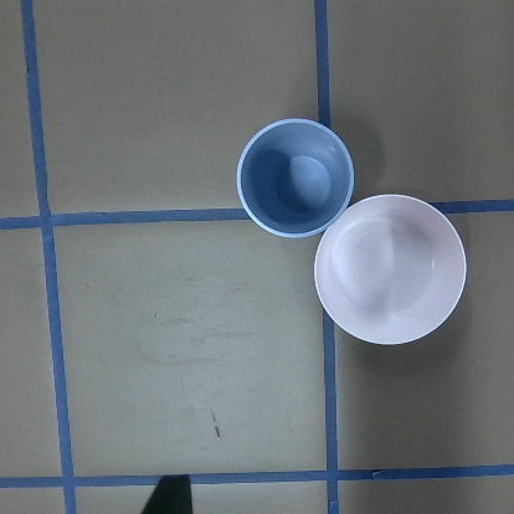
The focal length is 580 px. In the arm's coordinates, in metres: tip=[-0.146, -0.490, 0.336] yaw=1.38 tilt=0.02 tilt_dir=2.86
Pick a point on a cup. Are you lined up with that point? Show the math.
Cup: at (294, 165)
Spot straight below the gripper: (336, 317)
Gap right in the picture ≈ -0.032 m
Gap up in the picture ≈ 0.123 m
Picture right, in the arm's axes = (cos(yaw), sin(yaw)) = (cos(1.38), sin(1.38)) = (0.190, 0.982)
Picture up, in the arm's axes = (-sin(yaw), cos(yaw)) = (-0.982, 0.190)
Move = gap right * picture right + gap up * picture up = -0.032 * (0.190, 0.982) + 0.123 * (-0.982, 0.190) = (-0.127, -0.008) m
Goal = tip + move = (-0.146, -0.490) + (-0.127, -0.008) = (-0.273, -0.498) m
Distance to move = sqrt((-0.127)^2 + (-0.008)^2) = 0.127 m
Lined up (within 0.02 m)? 0.127 >= 0.02, so no
